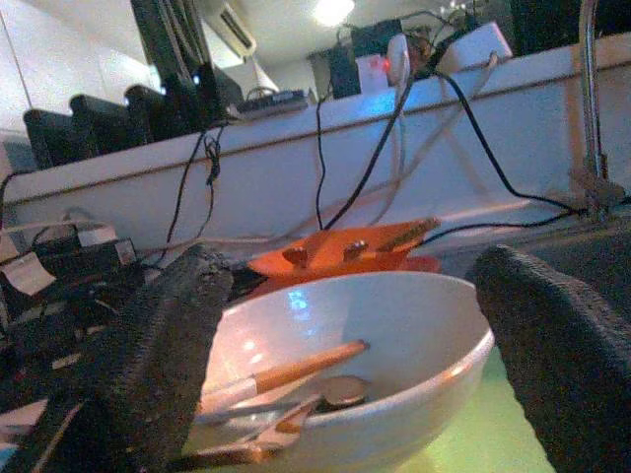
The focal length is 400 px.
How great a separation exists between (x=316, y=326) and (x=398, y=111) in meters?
0.353

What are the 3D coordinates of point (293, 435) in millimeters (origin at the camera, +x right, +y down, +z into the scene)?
(-8, 62, 126)

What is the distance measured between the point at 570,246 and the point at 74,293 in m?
0.617

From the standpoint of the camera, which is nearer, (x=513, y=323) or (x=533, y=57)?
(x=513, y=323)

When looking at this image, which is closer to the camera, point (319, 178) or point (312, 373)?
point (312, 373)

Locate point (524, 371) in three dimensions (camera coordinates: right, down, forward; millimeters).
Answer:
(41, 27, 79)

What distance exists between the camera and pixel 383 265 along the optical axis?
377 millimetres

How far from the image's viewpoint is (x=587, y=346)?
62mm

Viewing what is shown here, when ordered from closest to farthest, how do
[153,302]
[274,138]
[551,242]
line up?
[153,302]
[551,242]
[274,138]

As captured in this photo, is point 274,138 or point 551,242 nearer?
point 551,242

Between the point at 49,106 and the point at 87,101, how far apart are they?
0.723 feet

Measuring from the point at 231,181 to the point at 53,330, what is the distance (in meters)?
0.301

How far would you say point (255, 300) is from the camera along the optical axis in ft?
0.874

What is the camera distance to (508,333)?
0.280 ft

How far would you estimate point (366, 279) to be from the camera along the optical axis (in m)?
0.264

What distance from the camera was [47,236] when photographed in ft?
1.974

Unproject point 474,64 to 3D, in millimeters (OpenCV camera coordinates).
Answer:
(202, -224, 509)

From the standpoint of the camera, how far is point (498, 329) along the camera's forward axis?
0.090m

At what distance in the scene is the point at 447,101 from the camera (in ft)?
1.758

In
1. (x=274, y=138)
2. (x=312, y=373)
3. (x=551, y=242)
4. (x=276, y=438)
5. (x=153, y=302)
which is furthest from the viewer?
(x=274, y=138)

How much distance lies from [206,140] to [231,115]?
64mm

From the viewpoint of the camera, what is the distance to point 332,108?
1.791 feet

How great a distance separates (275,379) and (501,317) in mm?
122
